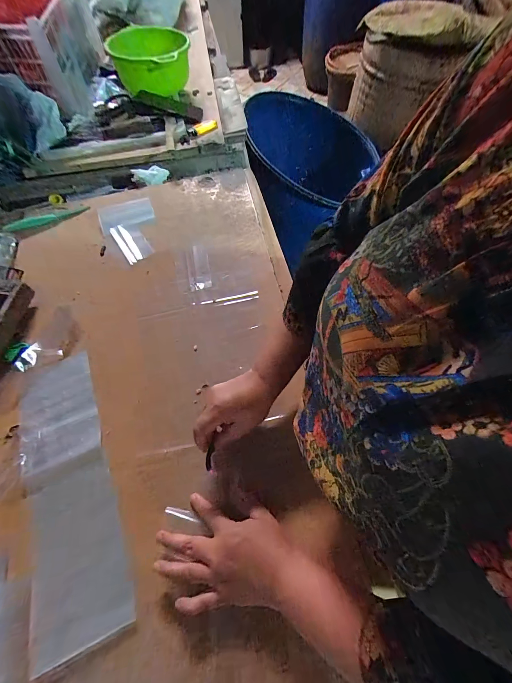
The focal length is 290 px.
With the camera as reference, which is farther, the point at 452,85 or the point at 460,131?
the point at 452,85

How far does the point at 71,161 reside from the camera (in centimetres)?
69.3

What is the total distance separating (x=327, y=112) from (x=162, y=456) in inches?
50.36

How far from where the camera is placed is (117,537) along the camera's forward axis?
360 mm

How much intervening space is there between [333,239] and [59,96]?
841 mm

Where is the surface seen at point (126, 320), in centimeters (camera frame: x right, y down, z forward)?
(-22.9, -3.7, 51.7)

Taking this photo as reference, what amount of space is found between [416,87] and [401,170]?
1.67m

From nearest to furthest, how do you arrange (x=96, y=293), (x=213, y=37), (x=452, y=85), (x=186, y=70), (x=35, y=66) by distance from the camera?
(x=452, y=85) < (x=96, y=293) < (x=35, y=66) < (x=186, y=70) < (x=213, y=37)

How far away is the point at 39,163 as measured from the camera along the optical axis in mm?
675

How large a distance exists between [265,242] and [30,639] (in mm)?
644

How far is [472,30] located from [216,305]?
180.9 centimetres

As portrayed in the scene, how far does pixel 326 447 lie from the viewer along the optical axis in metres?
0.25

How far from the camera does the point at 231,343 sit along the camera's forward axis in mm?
486

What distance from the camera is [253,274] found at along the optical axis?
552 millimetres

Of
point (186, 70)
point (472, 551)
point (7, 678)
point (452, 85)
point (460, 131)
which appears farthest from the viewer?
point (186, 70)

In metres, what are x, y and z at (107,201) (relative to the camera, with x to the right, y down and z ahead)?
(-0.335, -0.315, 0.662)

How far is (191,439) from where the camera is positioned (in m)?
0.41

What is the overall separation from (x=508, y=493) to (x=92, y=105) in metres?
1.07

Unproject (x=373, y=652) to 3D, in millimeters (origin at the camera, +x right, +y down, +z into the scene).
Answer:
(90, 238, 225)

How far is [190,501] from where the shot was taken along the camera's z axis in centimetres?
37.1

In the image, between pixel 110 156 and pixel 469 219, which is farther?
pixel 110 156

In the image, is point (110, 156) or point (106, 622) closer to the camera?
point (106, 622)

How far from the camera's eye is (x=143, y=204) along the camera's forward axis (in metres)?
0.64
